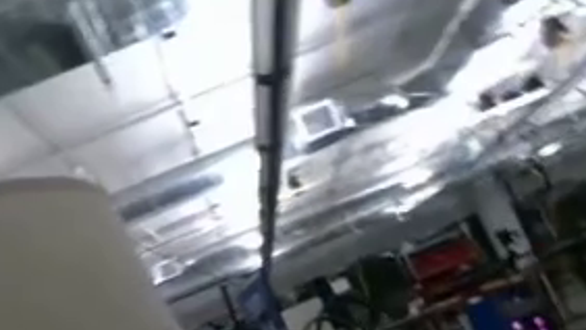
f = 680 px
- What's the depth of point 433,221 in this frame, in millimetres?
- About 5381 millimetres
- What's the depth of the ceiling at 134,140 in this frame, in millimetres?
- About 4325 millimetres
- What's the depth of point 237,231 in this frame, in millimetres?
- About 5337 millimetres
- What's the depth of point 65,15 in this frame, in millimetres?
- About 2673 millimetres
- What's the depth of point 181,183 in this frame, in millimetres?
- About 4812 millimetres
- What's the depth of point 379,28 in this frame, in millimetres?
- About 4388 millimetres
